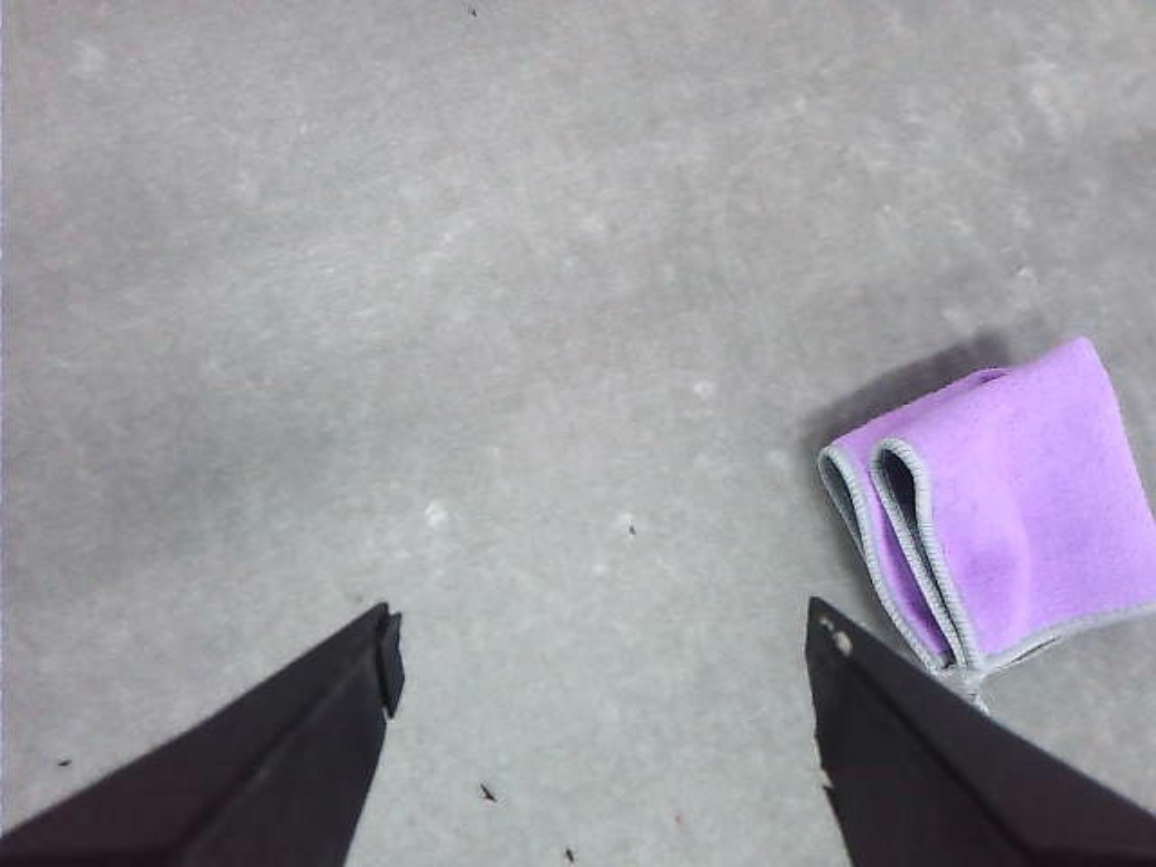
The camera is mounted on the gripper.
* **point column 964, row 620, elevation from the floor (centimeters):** 3
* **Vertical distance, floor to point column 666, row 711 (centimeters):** 0
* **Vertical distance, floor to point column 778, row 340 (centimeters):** 0
